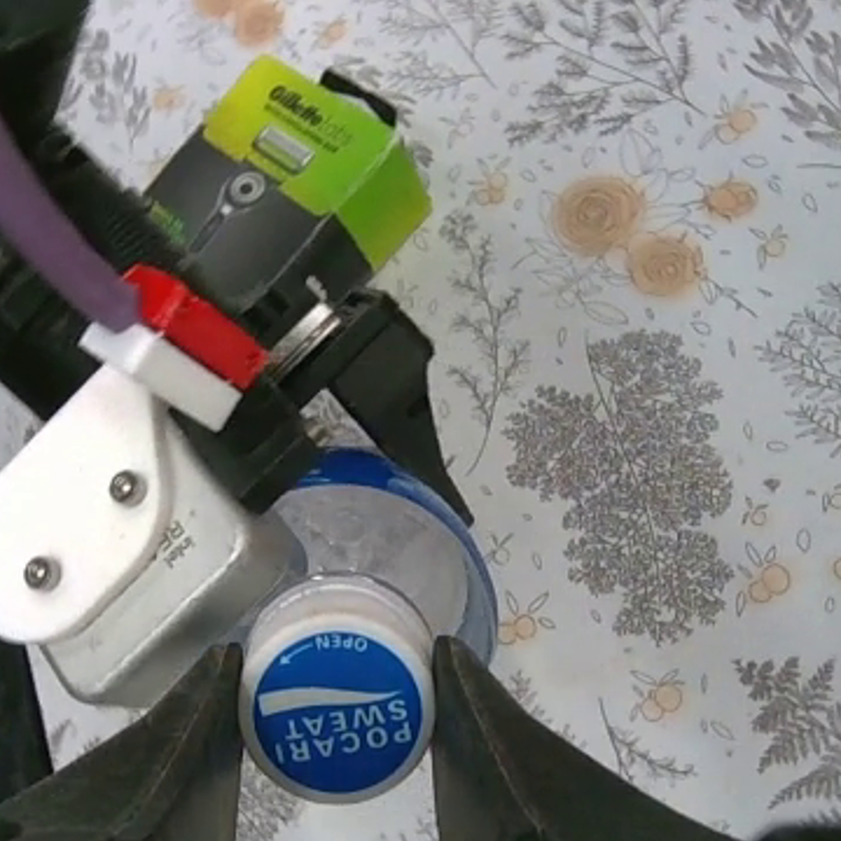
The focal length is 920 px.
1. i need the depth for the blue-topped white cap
Depth: 131 millimeters.
